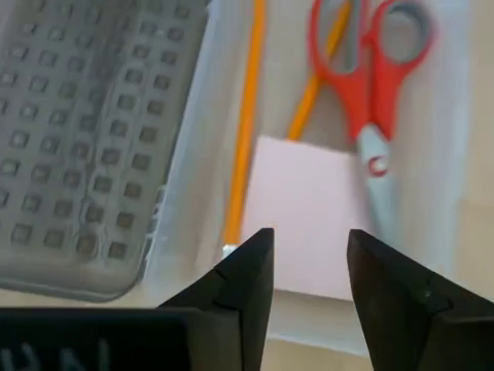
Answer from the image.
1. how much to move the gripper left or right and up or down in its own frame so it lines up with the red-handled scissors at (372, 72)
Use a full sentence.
The sideways and vertical offset from the gripper's axis to the red-handled scissors at (372, 72) is 0.040 m right and 0.053 m up.
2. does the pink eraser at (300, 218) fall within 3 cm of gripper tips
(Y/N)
N
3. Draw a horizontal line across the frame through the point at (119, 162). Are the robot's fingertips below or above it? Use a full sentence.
The robot's fingertips appear below the point at (119, 162) in the frame.
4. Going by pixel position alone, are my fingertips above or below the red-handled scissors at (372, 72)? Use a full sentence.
The fingertips appear below the red-handled scissors at (372, 72) in the 2D image.
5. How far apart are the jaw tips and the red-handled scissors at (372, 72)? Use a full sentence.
From the fingertips, the distance to the red-handled scissors at (372, 72) comes to 0.120 m.
